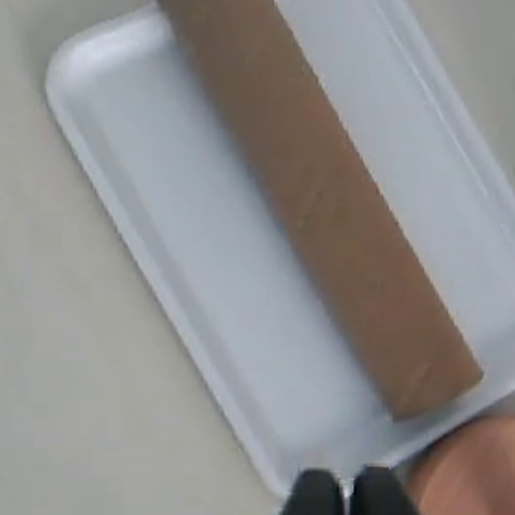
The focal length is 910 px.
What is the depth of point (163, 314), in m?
0.444
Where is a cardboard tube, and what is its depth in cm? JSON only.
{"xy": [238, 41], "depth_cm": 42.8}
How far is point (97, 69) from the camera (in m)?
0.459
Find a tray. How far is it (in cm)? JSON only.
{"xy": [188, 210], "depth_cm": 45.7}
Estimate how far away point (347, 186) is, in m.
0.432
